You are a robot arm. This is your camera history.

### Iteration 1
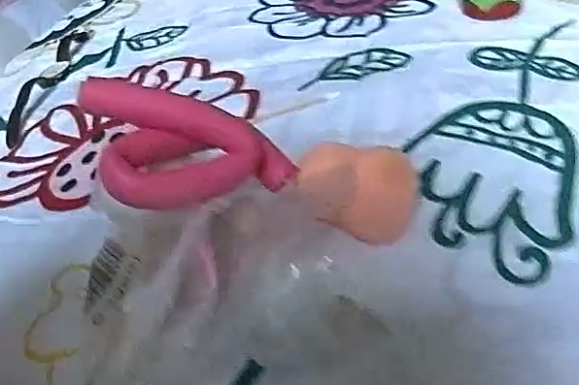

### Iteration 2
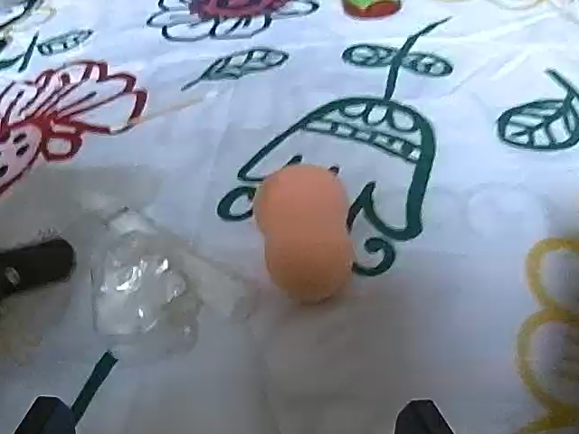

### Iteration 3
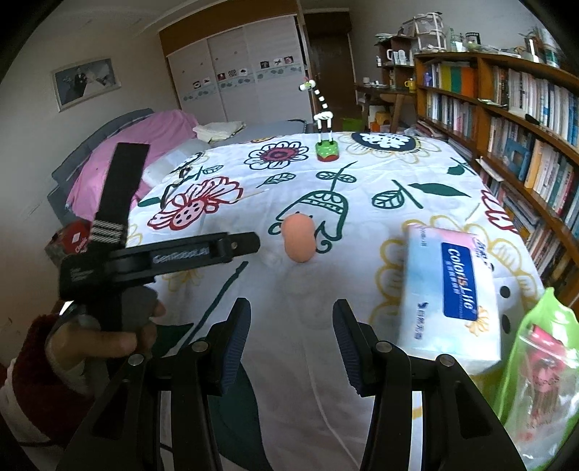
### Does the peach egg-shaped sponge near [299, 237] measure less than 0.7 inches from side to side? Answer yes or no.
No.

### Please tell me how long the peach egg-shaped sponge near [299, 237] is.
Approximately 2.2 inches.

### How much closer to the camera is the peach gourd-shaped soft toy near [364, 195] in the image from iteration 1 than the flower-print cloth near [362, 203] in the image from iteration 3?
2.8 inches.

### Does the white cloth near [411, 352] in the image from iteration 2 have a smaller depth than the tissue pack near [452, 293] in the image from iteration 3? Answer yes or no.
No.

